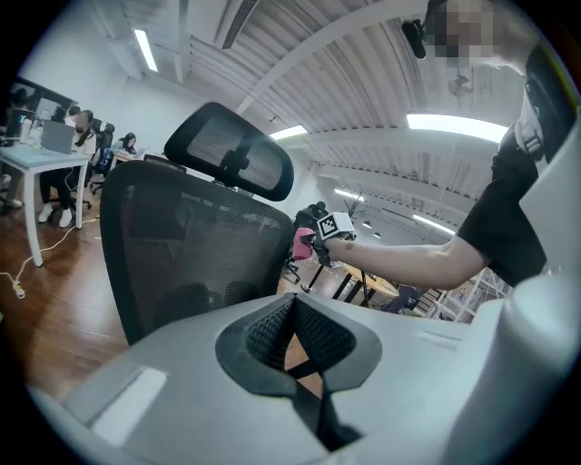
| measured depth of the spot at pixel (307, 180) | 450.3 cm |
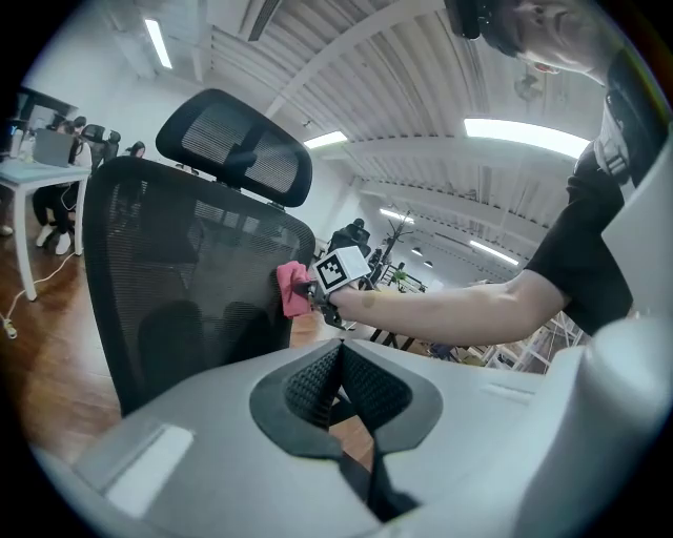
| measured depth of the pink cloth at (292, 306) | 37.9 cm |
